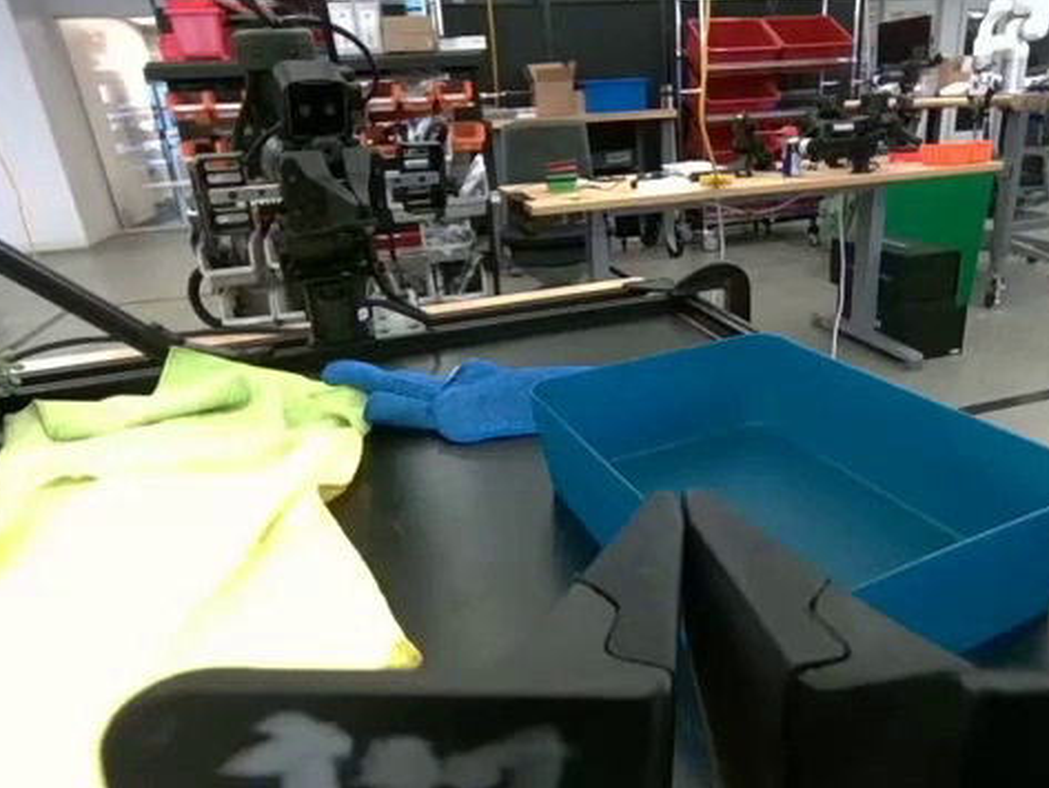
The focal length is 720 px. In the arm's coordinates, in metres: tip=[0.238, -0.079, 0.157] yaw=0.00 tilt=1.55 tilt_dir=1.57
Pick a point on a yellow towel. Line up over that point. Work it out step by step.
Yellow towel: at (156, 560)
Spot straight below the gripper: below the picture
Error right in the picture ≈ -0.265 m
Error up in the picture ≈ 0.236 m
Picture right, in the arm's axes = (cos(yaw), sin(yaw)) = (cos(0.00), sin(0.00)) = (1.000, 0.000)
Picture up, in the arm's axes = (-sin(yaw), cos(yaw)) = (0.000, 1.000)
Move = error right * picture right + error up * picture up = -0.265 * (1.000, 0.000) + 0.236 * (0.000, 1.000) = (-0.265, 0.236) m
Goal = tip + move = (0.238, -0.079) + (-0.265, 0.236) = (-0.027, 0.157) m
Length of the move = sqrt((-0.265)^2 + 0.236^2) = 0.355 m
Lined up to begin with (within 0.02 m)? 0.355 >= 0.02, so no
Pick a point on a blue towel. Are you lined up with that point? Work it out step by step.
Blue towel: at (473, 407)
Spot straight below the gripper: below the picture
Error right in the picture ≈ -0.117 m
Error up in the picture ≈ 0.398 m
Picture right, in the arm's axes = (cos(yaw), sin(yaw)) = (cos(0.00), sin(0.00)) = (1.000, 0.000)
Picture up, in the arm's axes = (-sin(yaw), cos(yaw)) = (0.000, 1.000)
Move = error right * picture right + error up * picture up = -0.117 * (1.000, 0.000) + 0.398 * (0.000, 1.000) = (-0.117, 0.398) m
Goal = tip + move = (0.238, -0.079) + (-0.117, 0.398) = (0.121, 0.319) m
Length of the move = sqrt((-0.117)^2 + 0.398^2) = 0.415 m
Lined up (within 0.02 m)? 0.415 >= 0.02, so no
